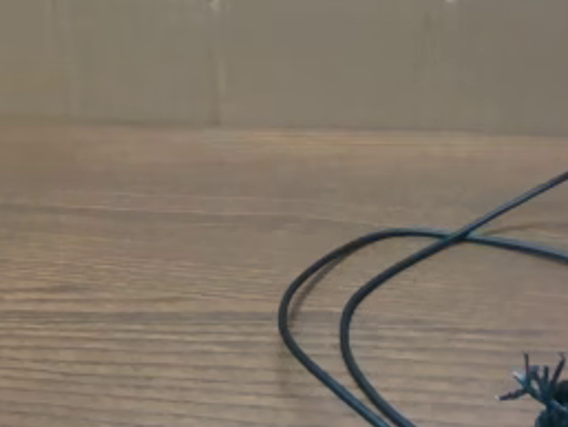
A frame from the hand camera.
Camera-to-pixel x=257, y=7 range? 59.1 centimetres
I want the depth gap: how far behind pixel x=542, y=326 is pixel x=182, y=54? 21.7 centimetres
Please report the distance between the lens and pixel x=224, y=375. 36.9 centimetres
